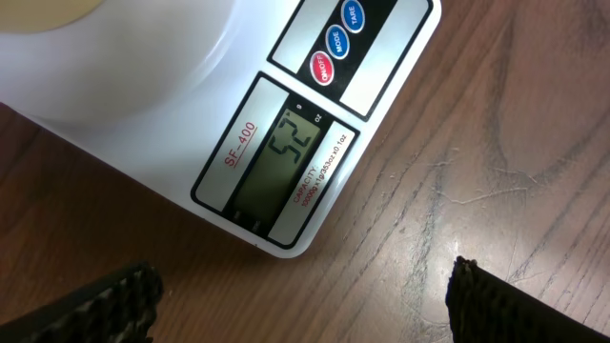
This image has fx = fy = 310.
Where along the depth axis is point 558,18, counting from the camera?
A. 9.0 cm
B. 16.6 cm
B
Point 342,327 from point 324,176, distance?
A. 8.6 cm
B. 12.5 cm
A
Tell me how far into the scene point 324,84 sits, measured from the camera.
A. 6.6 cm
B. 14.7 cm
C. 9.9 cm
D. 21.8 cm
B
Identify the one closer to the camera: point 4,65 or point 450,164.
A. point 4,65
B. point 450,164
A
